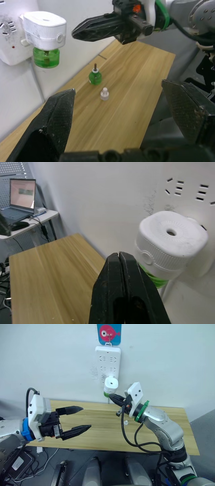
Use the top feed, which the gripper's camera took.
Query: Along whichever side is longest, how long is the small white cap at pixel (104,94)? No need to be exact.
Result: It's about 4 cm long.
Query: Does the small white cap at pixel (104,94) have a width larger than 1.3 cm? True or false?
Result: true
